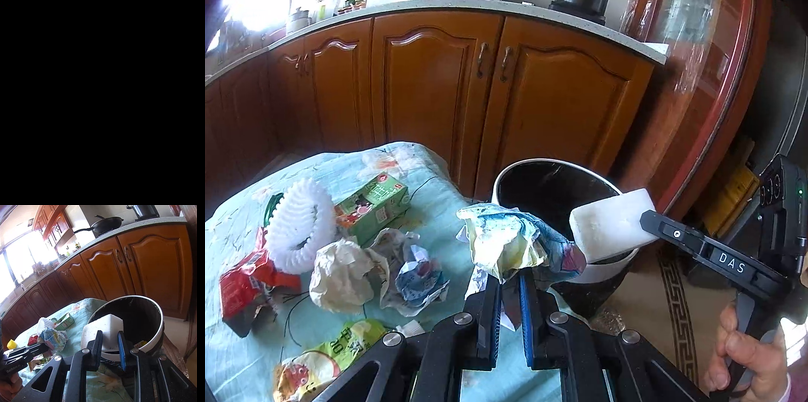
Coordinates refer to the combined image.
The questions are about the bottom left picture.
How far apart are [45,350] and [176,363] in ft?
1.595

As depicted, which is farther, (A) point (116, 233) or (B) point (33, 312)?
(B) point (33, 312)

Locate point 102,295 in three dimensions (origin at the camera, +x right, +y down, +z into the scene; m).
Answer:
(0.044, -0.094, 1.045)

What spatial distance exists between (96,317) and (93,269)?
690 millimetres

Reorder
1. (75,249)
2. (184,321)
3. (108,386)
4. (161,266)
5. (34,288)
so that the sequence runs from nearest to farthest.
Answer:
(108,386) < (161,266) < (184,321) < (34,288) < (75,249)

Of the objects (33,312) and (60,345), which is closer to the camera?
(60,345)

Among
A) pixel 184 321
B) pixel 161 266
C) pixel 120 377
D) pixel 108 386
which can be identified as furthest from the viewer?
pixel 184 321

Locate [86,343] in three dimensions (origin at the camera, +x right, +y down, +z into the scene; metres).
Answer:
(-0.022, 0.067, 0.147)

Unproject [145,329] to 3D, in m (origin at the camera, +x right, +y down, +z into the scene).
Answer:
(0.166, 0.093, 0.292)

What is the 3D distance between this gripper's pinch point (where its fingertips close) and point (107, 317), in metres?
0.024

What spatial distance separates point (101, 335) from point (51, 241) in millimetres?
2150

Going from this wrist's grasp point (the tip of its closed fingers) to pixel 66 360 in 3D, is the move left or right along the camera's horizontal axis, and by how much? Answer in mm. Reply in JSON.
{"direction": "left", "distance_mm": 46}

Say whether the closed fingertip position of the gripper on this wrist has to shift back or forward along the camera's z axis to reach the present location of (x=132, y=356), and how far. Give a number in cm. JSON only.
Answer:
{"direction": "back", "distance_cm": 5.7}

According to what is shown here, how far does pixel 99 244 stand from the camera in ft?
2.055

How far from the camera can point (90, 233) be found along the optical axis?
898 millimetres

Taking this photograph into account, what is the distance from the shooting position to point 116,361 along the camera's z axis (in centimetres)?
15.7

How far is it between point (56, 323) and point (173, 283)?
0.691 metres

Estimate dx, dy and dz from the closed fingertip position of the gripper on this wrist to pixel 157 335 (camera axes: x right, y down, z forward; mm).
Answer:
(91, 14, 13)

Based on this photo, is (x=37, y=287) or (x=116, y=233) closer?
(x=116, y=233)

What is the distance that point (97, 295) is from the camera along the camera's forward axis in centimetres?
110.8

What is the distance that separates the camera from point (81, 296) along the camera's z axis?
1409mm

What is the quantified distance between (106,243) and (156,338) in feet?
2.228

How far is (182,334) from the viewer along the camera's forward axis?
18.22 inches

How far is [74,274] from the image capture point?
114.3 cm

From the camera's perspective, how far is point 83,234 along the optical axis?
38.44 inches

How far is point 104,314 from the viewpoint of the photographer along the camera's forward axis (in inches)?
11.82

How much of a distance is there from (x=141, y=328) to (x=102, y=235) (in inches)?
35.34
